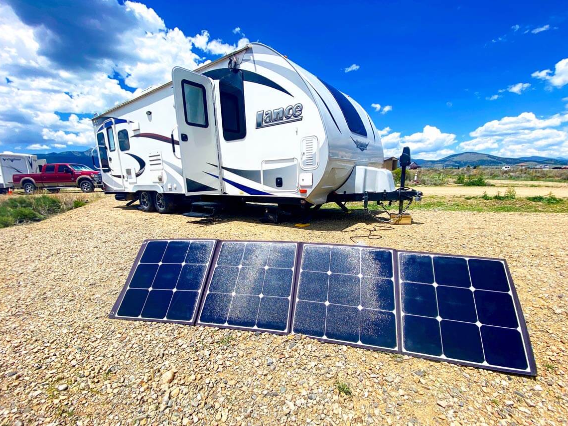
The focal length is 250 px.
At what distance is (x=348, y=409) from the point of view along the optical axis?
1856 mm

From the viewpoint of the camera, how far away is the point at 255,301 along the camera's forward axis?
2813 mm

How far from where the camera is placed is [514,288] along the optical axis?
2324 millimetres

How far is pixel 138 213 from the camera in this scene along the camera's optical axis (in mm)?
9271

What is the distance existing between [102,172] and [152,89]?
5.05 meters

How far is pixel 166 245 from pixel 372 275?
105 inches

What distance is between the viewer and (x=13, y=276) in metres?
4.14

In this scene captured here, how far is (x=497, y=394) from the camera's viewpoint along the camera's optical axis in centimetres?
191

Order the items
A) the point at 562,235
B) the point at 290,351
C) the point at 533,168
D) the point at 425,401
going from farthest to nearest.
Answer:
the point at 533,168, the point at 562,235, the point at 290,351, the point at 425,401

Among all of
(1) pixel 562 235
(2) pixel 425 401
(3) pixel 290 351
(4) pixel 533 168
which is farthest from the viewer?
(4) pixel 533 168

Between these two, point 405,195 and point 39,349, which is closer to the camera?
point 39,349

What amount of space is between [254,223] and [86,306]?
4300 mm

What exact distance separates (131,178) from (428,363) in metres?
10.3

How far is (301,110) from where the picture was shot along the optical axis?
560cm

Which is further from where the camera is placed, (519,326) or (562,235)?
(562,235)

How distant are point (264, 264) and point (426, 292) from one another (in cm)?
173

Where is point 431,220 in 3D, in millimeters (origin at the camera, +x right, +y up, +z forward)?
(4278, -215, 7267)

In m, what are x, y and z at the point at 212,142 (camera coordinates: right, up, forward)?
(-1.97, 1.95, 7.11)

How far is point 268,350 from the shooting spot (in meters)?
2.46

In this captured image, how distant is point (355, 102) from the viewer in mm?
7981

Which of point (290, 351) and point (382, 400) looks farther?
point (290, 351)

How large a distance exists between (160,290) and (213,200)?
5.37 meters

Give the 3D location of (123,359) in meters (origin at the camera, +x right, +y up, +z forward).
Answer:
(-1.50, -1.38, 2.42)
